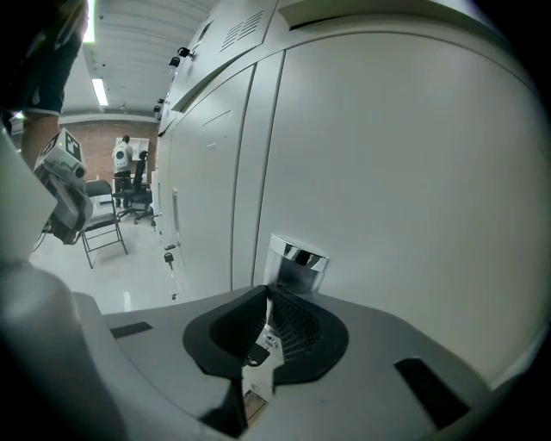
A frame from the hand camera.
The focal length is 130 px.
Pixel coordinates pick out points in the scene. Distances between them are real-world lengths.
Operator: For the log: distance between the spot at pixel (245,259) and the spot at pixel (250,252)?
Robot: 11 millimeters
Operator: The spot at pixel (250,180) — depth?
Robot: 94 millimeters
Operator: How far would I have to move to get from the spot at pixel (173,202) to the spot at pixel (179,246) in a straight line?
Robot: 106 millimeters
